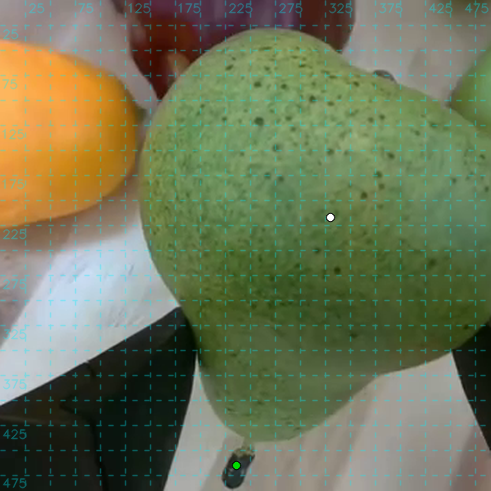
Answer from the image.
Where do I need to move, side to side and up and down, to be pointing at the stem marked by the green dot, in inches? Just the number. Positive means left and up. 1.0, -2.9
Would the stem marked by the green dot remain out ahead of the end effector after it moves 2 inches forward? nope
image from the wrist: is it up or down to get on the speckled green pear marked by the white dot up
